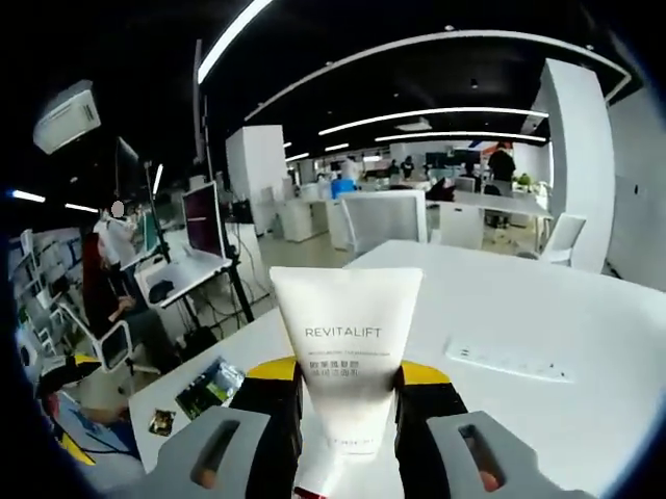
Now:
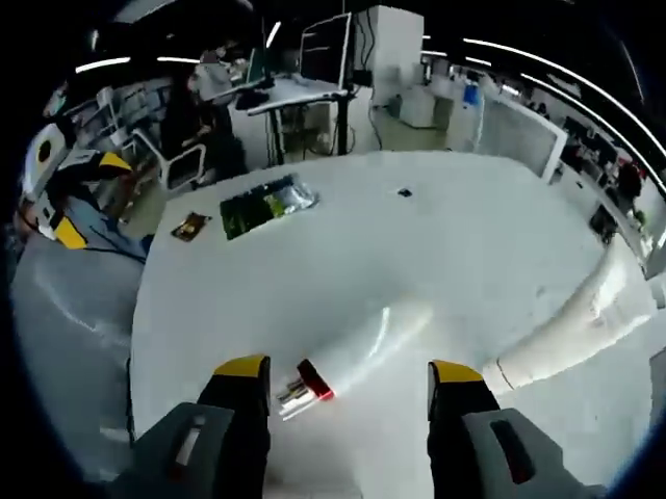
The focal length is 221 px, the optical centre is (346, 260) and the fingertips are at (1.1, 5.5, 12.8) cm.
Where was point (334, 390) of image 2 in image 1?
[322, 495]
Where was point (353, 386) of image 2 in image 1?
[334, 489]
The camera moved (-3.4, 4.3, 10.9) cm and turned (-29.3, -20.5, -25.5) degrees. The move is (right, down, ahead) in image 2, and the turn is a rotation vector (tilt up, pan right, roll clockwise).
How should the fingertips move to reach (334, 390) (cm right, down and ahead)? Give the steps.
Match in image 1: (322, 495)
Lens distortion: too large to triangulate
Depth by eye ≈ 14.4 cm
Right of the camera ≈ -0.9 cm
Down from the camera ≈ 9.7 cm
From the fingertips = (right, down, depth) - fingertips = (-0.9, 9.7, 14.4) - (1.1, 5.5, 12.8) = (-2.0, 4.2, 1.6) cm
Between the fingers? no
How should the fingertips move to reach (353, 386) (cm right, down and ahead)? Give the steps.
Match in image 1: (334, 489)
Lens distortion: too large to triangulate
Depth by eye ≈ 17.5 cm
Right of the camera ≈ 0.6 cm
Down from the camera ≈ 11.2 cm
From the fingertips = (right, down, depth) - fingertips = (0.6, 11.2, 17.5) - (1.1, 5.5, 12.8) = (-0.5, 5.7, 4.7) cm
Between the fingers? no
